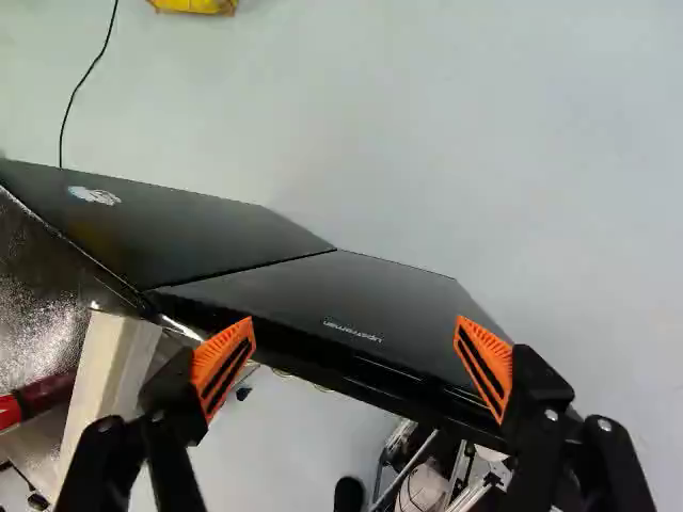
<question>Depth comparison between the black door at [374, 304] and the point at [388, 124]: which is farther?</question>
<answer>point at [388, 124]</answer>
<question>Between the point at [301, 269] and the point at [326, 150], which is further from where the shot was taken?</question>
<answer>point at [326, 150]</answer>
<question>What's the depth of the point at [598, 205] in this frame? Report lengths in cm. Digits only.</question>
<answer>82.9</answer>
